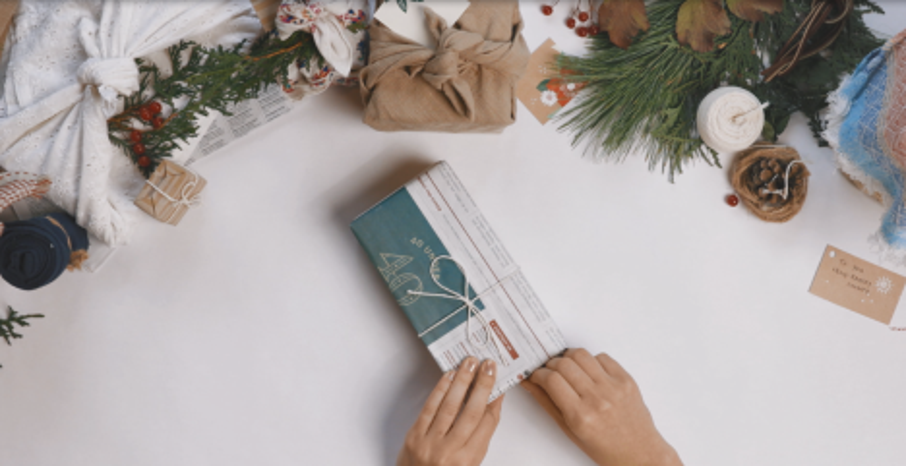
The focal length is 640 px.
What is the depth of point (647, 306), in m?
0.666
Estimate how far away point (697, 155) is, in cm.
66.3
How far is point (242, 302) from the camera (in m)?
0.638
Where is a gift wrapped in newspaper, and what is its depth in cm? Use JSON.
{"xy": [457, 279], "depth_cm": 58.8}
